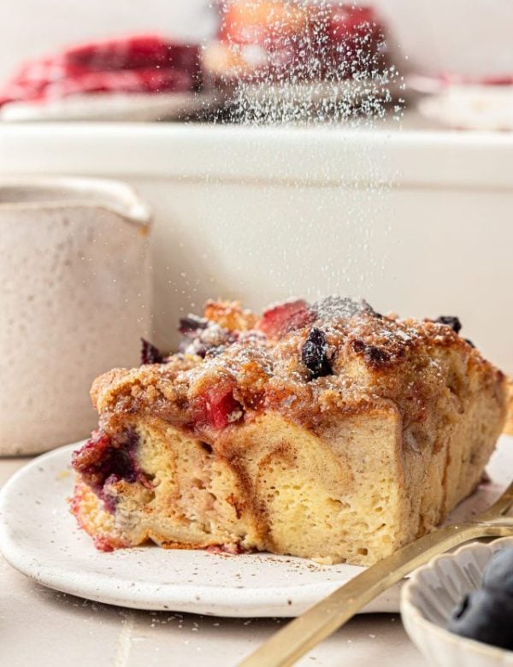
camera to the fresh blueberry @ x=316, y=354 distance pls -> 42 centimeters
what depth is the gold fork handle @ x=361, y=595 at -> 37 centimeters
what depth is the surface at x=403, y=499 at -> 41 centimeters
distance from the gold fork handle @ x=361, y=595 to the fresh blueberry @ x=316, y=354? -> 8 centimeters
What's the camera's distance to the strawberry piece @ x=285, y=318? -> 47 centimeters
